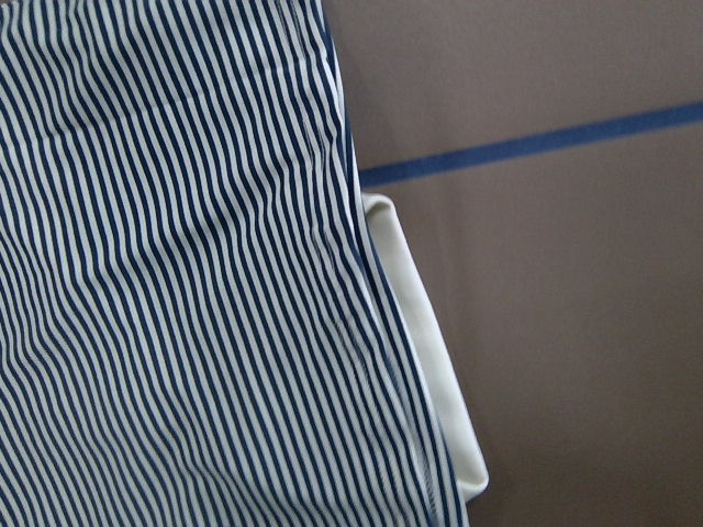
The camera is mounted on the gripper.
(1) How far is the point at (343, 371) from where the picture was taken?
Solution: 10.2 in
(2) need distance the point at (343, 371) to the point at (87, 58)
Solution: 8.2 in
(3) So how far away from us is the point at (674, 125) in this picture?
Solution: 9.8 in
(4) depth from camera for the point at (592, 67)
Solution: 9.9 in
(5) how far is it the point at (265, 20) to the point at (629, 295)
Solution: 9.1 in
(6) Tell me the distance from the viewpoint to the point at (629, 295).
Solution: 10.1 in
